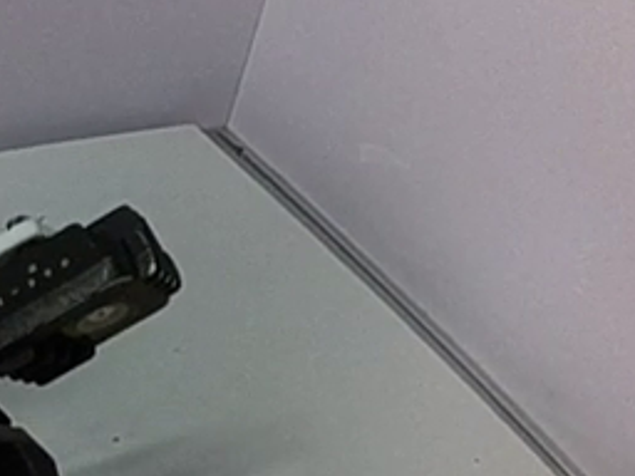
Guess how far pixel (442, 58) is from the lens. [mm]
608 mm
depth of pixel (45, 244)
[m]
0.213 m
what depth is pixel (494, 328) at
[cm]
60.9 cm
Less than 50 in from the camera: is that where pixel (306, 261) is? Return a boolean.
true
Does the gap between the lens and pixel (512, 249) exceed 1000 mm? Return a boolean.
false
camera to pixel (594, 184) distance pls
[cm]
53.3 cm
